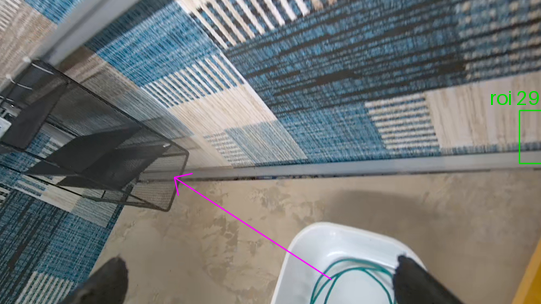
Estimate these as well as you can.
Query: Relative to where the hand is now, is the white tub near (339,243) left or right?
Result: Right
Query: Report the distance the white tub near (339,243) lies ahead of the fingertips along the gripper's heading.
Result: About 18.9 centimeters
